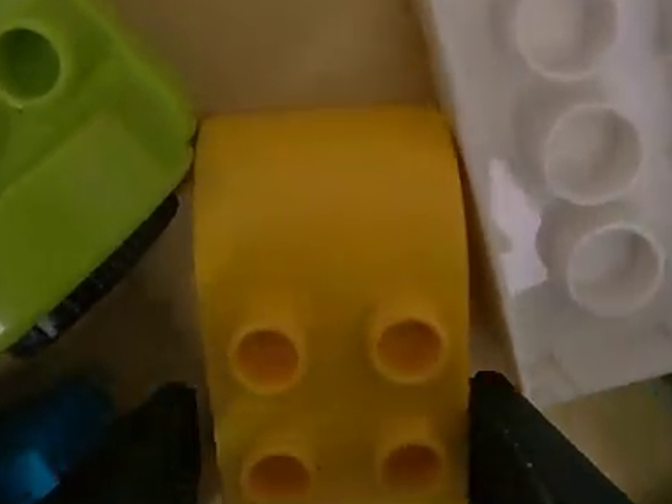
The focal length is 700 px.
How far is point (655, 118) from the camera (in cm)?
8.3
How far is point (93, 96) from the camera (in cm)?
7.5
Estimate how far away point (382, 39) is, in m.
0.09
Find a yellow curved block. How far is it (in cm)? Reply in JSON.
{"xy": [332, 201], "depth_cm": 8.1}
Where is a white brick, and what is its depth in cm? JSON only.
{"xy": [573, 71], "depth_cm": 8.1}
